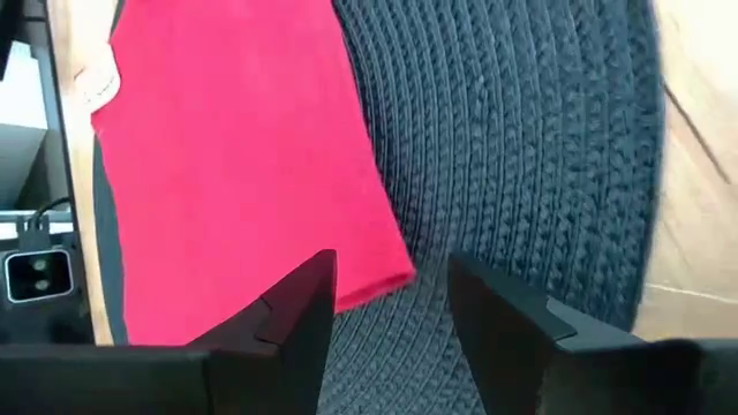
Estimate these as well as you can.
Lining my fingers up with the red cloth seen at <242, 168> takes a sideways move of 69 millimetres to the left.
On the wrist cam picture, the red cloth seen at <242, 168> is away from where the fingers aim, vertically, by 11 millimetres up.
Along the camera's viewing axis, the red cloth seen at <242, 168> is 178 millimetres out.
